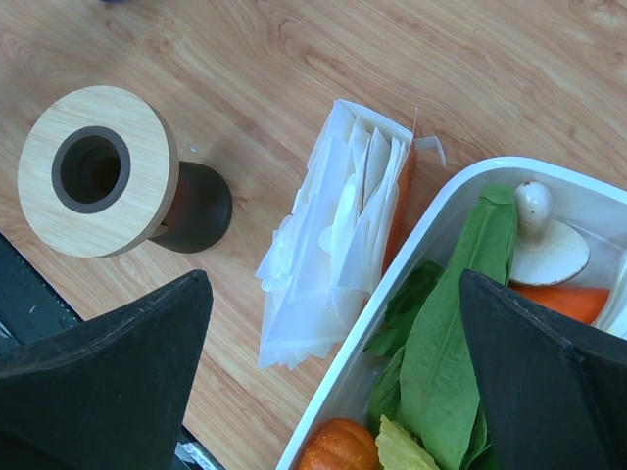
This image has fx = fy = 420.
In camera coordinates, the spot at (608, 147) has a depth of 350 millimeters.
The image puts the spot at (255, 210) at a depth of 419 millimeters.
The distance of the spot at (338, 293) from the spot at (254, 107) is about 223 millimeters.
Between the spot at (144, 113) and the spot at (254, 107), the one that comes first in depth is the spot at (144, 113).
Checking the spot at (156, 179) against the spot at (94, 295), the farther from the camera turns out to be the spot at (94, 295).
